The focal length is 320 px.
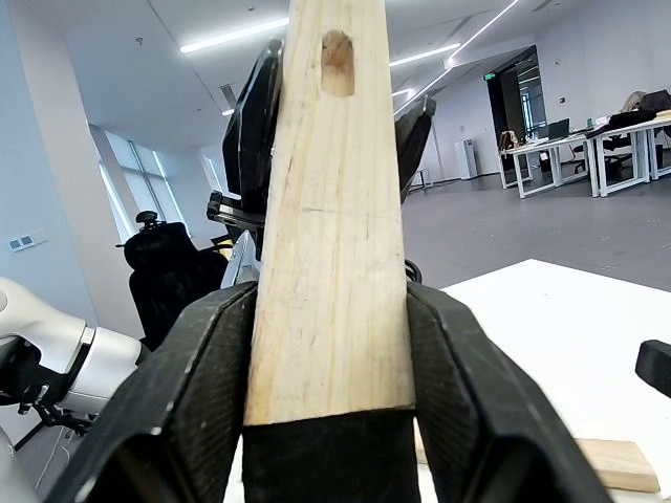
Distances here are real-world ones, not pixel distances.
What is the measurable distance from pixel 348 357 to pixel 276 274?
2.8cm

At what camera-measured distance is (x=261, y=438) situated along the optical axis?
0.07 m

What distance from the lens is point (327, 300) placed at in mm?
80

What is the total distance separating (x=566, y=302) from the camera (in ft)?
1.75

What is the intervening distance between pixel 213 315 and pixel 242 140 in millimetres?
78

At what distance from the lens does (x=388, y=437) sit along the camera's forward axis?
0.07 meters

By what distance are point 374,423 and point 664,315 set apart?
0.57 meters

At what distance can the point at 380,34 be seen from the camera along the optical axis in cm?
11.3

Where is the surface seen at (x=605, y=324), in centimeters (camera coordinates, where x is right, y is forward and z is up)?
(39.1, 45.3, -7.4)

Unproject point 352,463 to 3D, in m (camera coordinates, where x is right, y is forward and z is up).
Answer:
(0.005, 0.068, -0.041)

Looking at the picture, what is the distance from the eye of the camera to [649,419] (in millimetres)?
299

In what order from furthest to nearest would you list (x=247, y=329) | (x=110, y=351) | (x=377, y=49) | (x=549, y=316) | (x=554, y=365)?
(x=549, y=316) → (x=554, y=365) → (x=110, y=351) → (x=377, y=49) → (x=247, y=329)

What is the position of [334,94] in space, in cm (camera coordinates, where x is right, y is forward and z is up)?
(0.1, 9.5, 5.3)

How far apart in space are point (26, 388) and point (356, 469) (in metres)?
0.31

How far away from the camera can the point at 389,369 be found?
0.249ft

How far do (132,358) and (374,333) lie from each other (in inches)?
12.26

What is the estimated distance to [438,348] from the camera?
0.07 metres

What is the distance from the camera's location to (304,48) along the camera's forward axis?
0.10m

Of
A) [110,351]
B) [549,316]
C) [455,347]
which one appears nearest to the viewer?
[455,347]

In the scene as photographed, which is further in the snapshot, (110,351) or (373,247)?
(110,351)

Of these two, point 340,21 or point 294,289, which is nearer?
point 294,289

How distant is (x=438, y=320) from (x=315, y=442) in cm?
3.7

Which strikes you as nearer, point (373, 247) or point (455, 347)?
point (455, 347)
